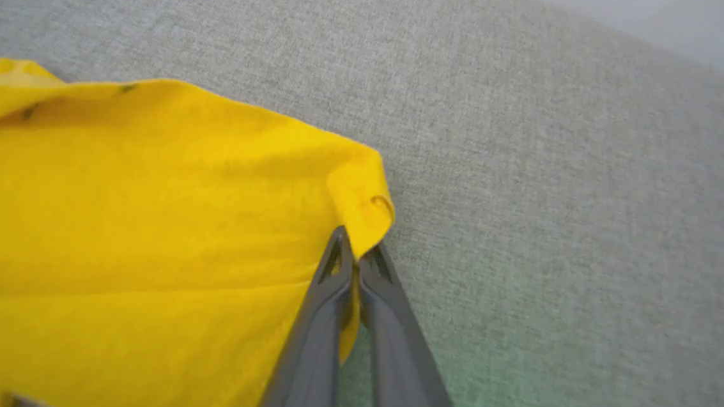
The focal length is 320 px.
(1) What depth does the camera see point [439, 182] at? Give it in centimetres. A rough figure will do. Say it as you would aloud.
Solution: Eleven centimetres
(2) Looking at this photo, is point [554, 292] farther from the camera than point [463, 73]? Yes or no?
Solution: No
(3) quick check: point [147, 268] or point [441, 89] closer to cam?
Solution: Point [147, 268]
